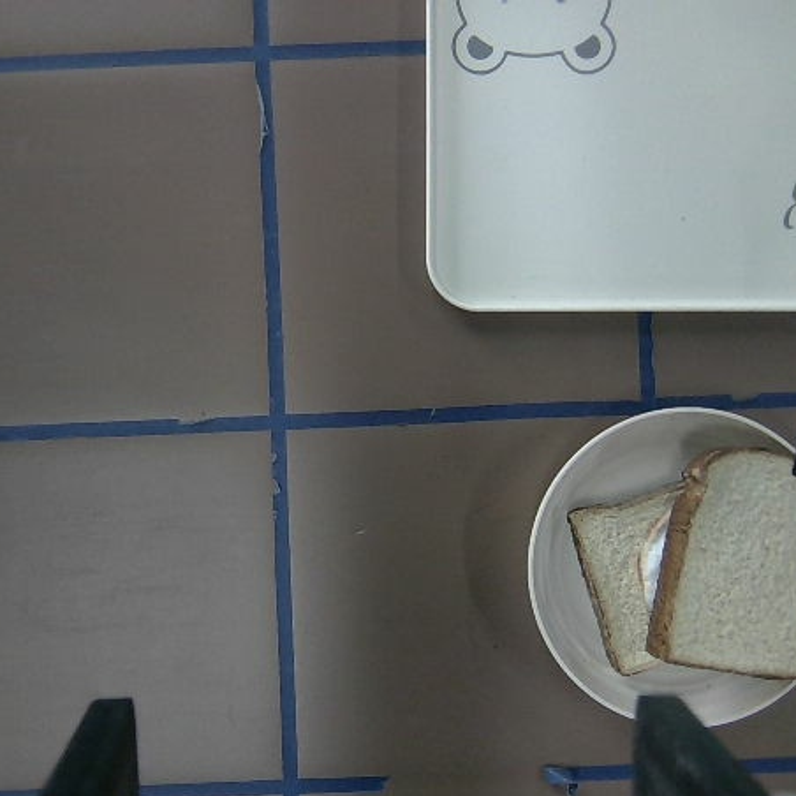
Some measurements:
<question>Operator question: is the plate at [645, 449] to the gripper's left in this view?</question>
<answer>no</answer>
<question>What forward advance puts the fingertips level with the plate at [645, 449]?</question>
<answer>364 millimetres</answer>
<question>Relative to the hand, does the bread at [745, 536] fall on the left or right?</question>
<answer>right</answer>
<question>What forward distance along the tool axis separates the fingertips from the bread at [745, 536]?</question>
<answer>321 millimetres</answer>
